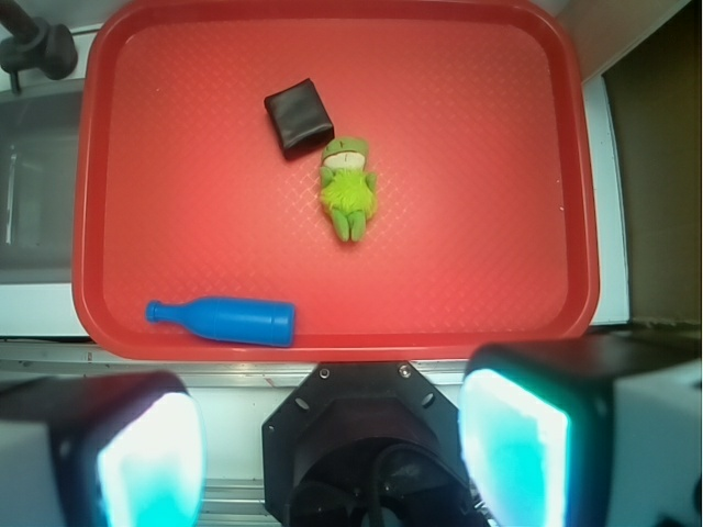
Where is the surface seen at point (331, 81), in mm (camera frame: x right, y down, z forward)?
(-2, -151, 288)

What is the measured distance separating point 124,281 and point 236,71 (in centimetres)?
18.9

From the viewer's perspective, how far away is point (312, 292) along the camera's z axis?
0.278 meters

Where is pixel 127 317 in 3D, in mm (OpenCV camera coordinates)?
(-159, 38, 274)

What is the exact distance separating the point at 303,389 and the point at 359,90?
0.774 feet

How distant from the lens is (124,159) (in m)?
0.281

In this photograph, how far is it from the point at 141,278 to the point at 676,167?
1.368 feet

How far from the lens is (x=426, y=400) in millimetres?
257

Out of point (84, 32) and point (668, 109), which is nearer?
point (668, 109)

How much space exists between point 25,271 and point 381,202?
29.4 cm

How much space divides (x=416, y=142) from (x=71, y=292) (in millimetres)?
300

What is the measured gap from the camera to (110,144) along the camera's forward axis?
282 millimetres

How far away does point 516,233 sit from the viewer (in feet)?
0.932

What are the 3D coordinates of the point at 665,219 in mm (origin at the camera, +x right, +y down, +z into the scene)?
(259, -39, 261)

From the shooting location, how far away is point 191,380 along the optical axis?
0.273 m

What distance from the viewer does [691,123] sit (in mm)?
226

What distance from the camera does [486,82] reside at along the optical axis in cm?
29.1

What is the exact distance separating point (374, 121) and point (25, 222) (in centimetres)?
29.7

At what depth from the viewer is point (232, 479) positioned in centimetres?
27.0
